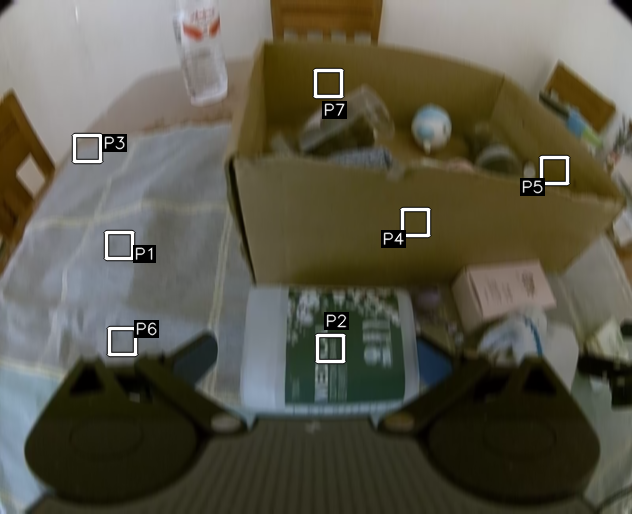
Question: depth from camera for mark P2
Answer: 4.8 inches.

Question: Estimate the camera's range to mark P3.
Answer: 11.2 inches.

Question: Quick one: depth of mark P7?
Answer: 10.0 inches.

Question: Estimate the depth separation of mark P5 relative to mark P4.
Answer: 3.1 inches.

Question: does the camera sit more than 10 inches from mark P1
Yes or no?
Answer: No.

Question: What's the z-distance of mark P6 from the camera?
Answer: 6.2 inches.

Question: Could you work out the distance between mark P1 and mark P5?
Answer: 15.7 inches.

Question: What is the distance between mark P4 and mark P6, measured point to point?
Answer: 7.3 inches.

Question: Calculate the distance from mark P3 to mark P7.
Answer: 12.7 inches.

